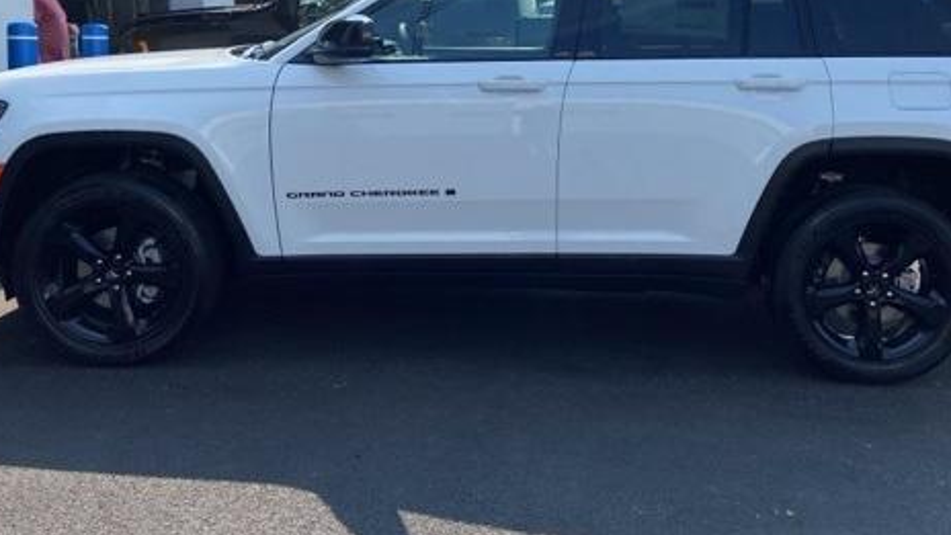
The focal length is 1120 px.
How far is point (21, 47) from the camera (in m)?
8.586
